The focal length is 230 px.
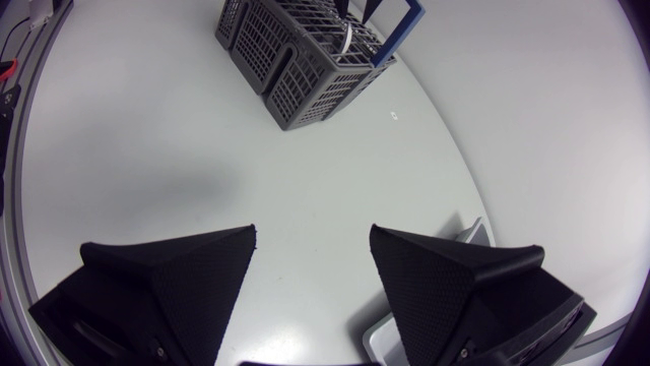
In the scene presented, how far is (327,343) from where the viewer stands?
0.200 meters

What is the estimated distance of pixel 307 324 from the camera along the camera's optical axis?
0.201 meters

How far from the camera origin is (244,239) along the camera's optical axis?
0.094 metres

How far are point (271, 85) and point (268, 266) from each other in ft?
0.695

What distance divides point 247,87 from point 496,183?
676 millimetres

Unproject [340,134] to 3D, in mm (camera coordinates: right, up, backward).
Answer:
(37, 54, -339)

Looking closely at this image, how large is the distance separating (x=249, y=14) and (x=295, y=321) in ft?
1.156

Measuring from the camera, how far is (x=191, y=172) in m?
0.209

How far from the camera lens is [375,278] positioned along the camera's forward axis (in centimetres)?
26.5

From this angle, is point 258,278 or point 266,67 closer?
point 258,278

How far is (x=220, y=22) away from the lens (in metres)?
0.272

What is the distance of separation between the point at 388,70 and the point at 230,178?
49.4 centimetres

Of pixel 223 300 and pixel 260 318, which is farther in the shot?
pixel 260 318

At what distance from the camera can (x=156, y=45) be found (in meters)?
0.236

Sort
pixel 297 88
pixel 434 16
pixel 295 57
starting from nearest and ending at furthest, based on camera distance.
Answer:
pixel 295 57 → pixel 297 88 → pixel 434 16

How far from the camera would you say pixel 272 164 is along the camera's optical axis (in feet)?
0.856

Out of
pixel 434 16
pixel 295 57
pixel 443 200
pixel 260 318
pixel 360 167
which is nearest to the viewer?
pixel 260 318

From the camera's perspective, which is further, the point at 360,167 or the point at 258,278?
the point at 360,167

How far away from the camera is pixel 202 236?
7.4cm

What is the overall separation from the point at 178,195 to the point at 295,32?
195 millimetres

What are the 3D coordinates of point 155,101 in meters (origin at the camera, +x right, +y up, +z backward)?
(-0.185, 0.081, -0.212)

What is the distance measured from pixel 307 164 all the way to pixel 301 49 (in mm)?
137

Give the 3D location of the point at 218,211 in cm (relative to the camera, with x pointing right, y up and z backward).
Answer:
(-9.4, -3.9, -20.8)
